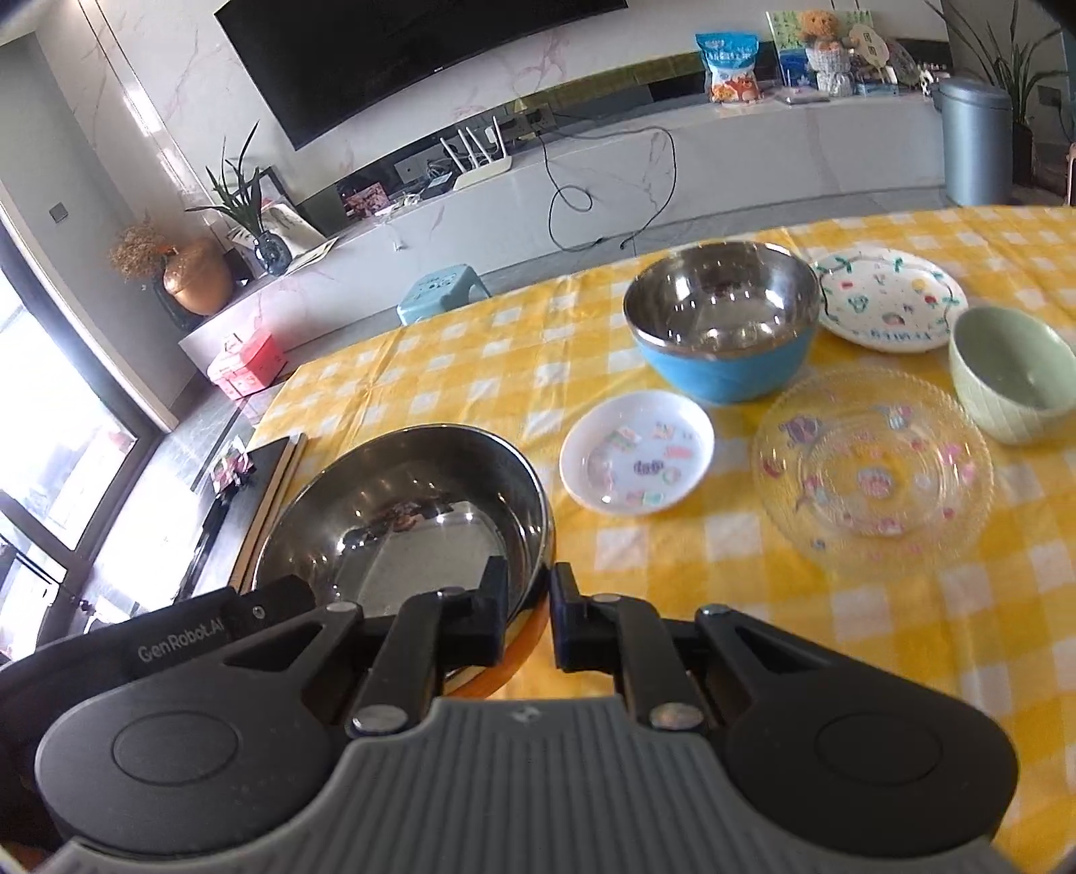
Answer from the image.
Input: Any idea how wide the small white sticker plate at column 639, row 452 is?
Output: 0.097 meters.
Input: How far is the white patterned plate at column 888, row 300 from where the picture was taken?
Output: 0.303 meters.
